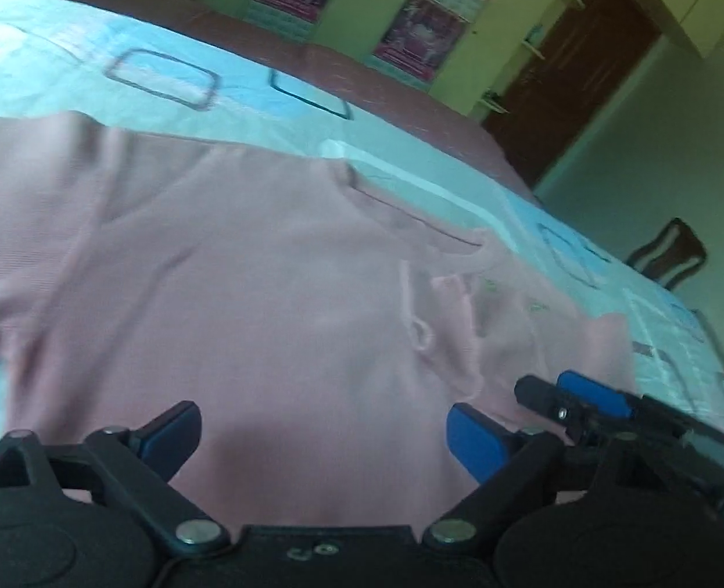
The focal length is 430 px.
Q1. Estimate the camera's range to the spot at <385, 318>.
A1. Approximately 27 centimeters

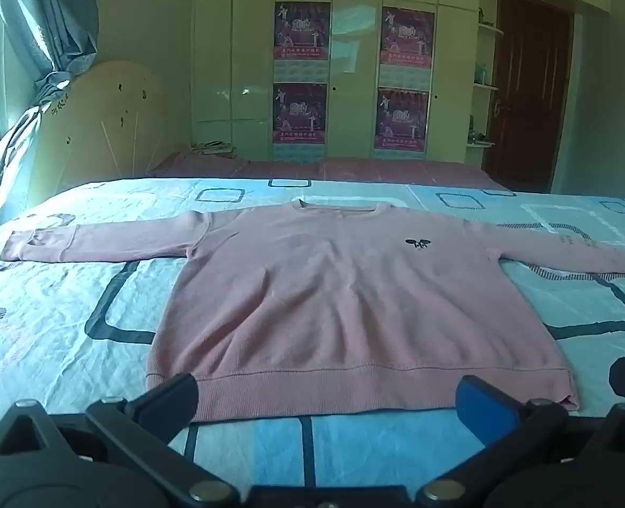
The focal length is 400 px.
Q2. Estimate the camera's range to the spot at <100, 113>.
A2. Approximately 139 centimeters

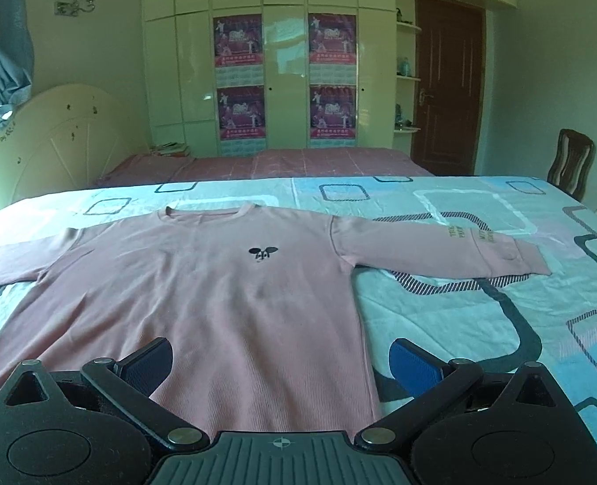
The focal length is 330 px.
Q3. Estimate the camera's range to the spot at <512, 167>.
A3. Approximately 273 centimeters

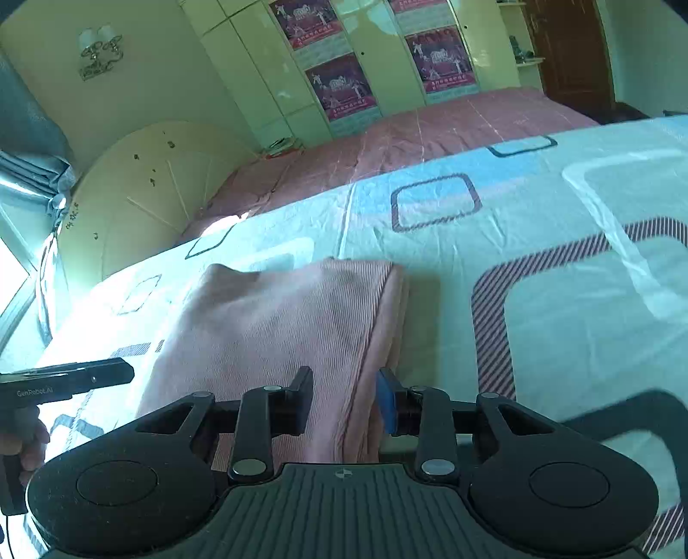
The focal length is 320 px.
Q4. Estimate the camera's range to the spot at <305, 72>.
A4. Approximately 189 centimeters

